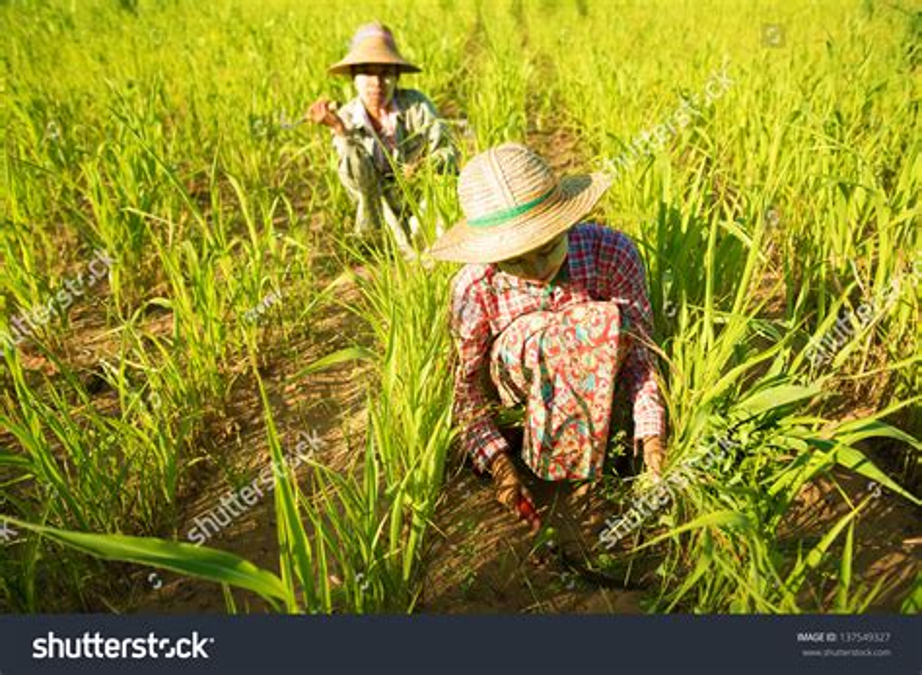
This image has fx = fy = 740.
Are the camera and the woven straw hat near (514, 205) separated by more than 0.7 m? yes
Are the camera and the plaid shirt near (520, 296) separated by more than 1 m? yes
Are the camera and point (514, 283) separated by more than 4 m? no
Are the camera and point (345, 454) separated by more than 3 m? no
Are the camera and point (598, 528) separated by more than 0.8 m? yes
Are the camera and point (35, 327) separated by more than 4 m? no
